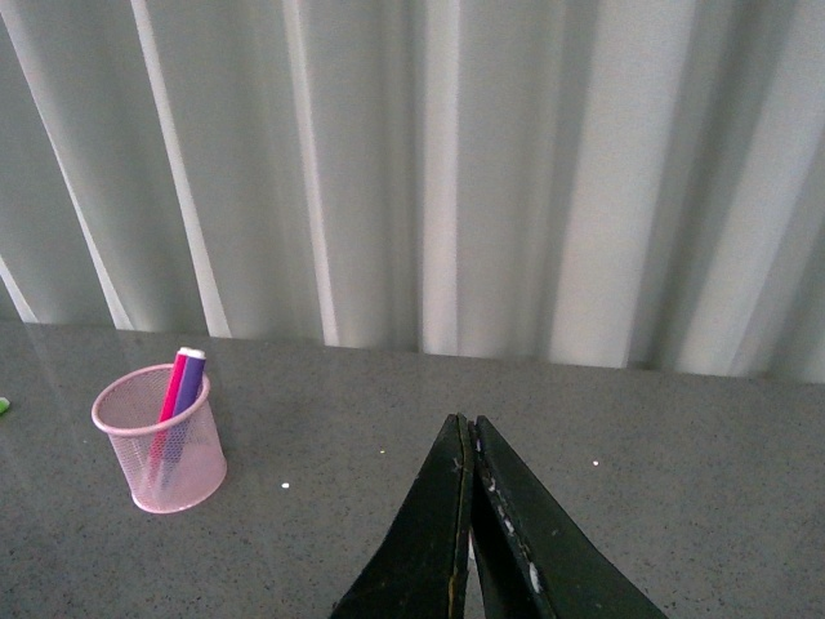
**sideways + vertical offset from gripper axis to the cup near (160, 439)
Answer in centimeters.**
left 20.3 and down 20.9

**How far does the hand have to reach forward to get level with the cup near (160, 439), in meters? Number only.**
0.216

